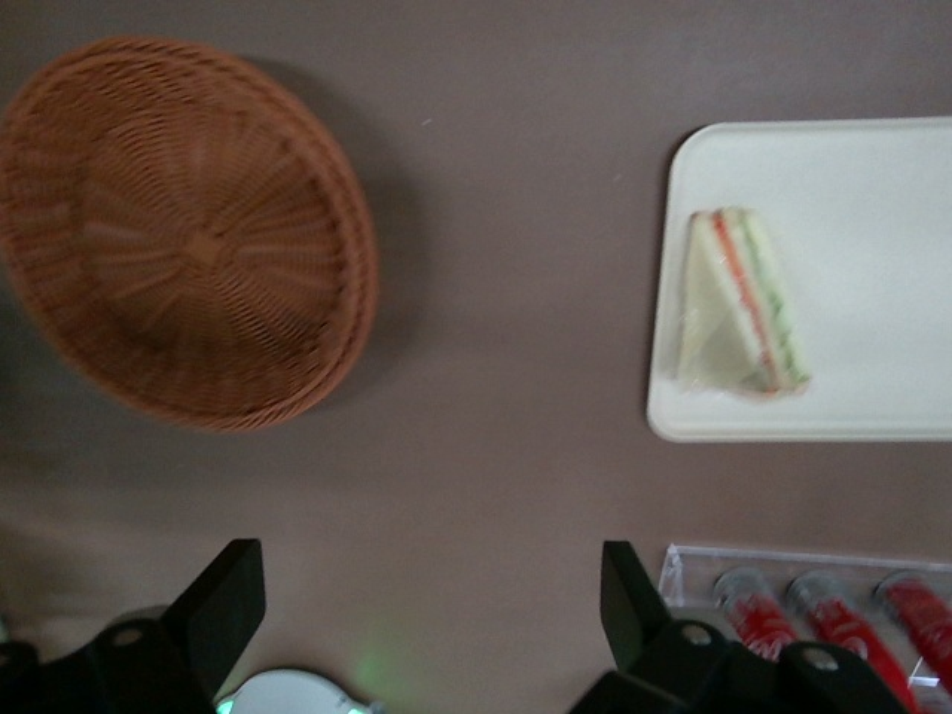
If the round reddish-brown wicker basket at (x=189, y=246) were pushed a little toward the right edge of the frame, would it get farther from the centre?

No.

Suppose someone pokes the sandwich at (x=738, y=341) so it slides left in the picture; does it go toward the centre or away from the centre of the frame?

Toward the centre.

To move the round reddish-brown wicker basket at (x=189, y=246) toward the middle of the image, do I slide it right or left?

Right.

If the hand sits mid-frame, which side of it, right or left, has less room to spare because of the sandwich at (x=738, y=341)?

Right.

